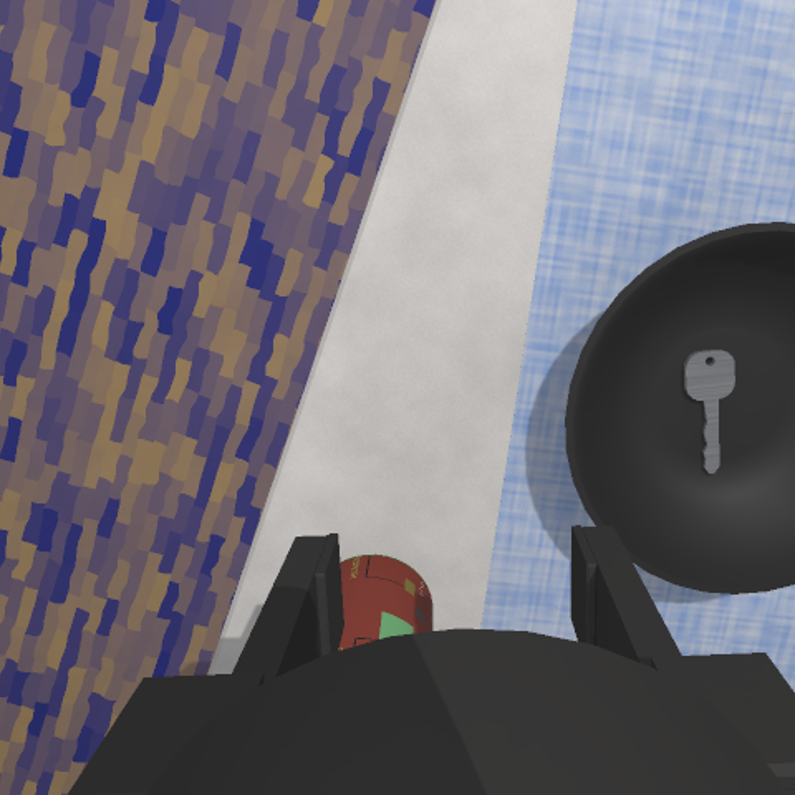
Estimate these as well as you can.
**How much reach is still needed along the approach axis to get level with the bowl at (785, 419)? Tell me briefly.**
Looks like 6.2 in.

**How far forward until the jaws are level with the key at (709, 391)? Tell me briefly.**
Something like 6.0 in.

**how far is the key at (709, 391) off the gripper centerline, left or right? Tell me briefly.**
Looks like 4.2 in right.

